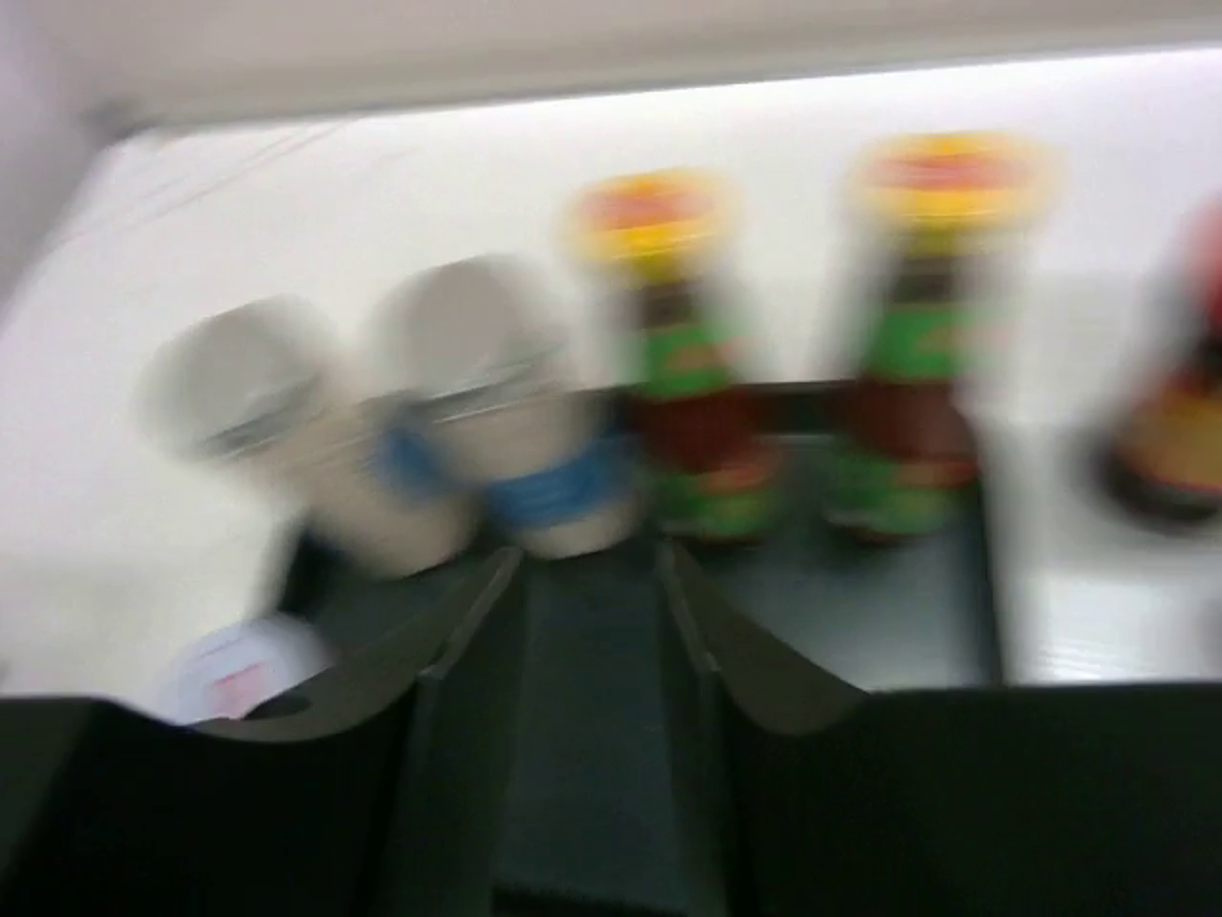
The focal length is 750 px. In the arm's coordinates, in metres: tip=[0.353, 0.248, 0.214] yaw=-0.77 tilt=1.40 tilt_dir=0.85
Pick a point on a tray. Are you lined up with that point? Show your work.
Tray: at (892, 616)
Going straight down, the gripper lands at: (721, 737)
Gap right in the image ≈ 0.076 m
Gap up in the image ≈ 0.045 m
Image right, in the arm's axes = (cos(yaw), sin(yaw)) = (cos(-0.77), sin(-0.77)) = (0.718, -0.696)
Image up, in the arm's axes = (-sin(yaw), cos(yaw)) = (0.696, 0.718)
Move = gap right · image right + gap up · image up = 0.076 · (0.718, -0.696) + 0.045 · (0.696, 0.718) = (0.086, -0.021) m
Goal = tip + move = (0.353, 0.248) + (0.086, -0.021) = (0.439, 0.227) m
Distance to move = √(0.086² + (-0.021)²) = 0.089 m
Lined up (within 0.02 m)? 0.089 ≥ 0.02, so no
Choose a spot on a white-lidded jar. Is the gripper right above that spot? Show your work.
White-lidded jar: at (249, 390)
Going straight down, the gripper lands at: (721, 737)
Gap right in the image ≈ -0.135 m
Gap up in the image ≈ 0.095 m
Image right, in the arm's axes = (cos(yaw), sin(yaw)) = (cos(-0.77), sin(-0.77)) = (0.718, -0.696)
Image up, in the arm's axes = (-sin(yaw), cos(yaw)) = (0.696, 0.718)
Move = gap right · image right + gap up · image up = -0.135 · (0.718, -0.696) + 0.095 · (0.696, 0.718) = (-0.031, 0.162) m
Goal = tip + move = (0.353, 0.248) + (-0.031, 0.162) = (0.322, 0.410) m
Distance to move = √((-0.031)² + 0.162²) = 0.165 m
Lined up (within 0.02 m)? 0.165 ≥ 0.02, so no
